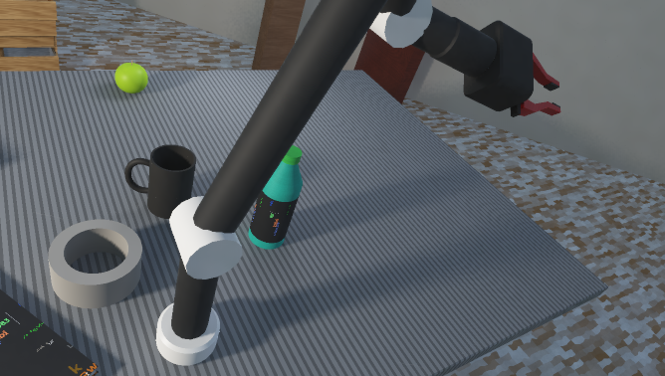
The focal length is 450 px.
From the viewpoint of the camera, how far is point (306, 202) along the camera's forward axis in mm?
826

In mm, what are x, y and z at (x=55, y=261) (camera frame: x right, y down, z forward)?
(-338, 89, 523)

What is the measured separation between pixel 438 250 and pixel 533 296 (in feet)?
0.578

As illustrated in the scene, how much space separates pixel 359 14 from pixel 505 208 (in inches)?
31.17

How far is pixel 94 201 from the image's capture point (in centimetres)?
67.2

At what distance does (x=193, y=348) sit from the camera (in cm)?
51.2

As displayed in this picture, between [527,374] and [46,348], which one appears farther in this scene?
[527,374]

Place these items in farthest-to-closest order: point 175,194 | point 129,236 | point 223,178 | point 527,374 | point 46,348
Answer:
point 527,374 → point 175,194 → point 129,236 → point 46,348 → point 223,178

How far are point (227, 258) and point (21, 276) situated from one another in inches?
12.54

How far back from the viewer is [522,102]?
0.542 meters

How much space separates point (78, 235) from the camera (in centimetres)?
56.4

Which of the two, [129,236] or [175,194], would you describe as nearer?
[129,236]

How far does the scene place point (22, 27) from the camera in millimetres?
1767

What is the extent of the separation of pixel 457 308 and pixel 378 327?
154mm

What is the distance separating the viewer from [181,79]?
3.382 ft

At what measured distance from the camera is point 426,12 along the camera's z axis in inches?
17.80

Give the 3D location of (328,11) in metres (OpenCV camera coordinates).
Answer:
(-0.004, -0.131, 0.331)

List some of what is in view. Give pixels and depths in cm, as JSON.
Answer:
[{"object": "mug", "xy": [165, 181], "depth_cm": 64.4}, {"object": "bottle", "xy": [277, 203], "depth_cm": 64.9}]
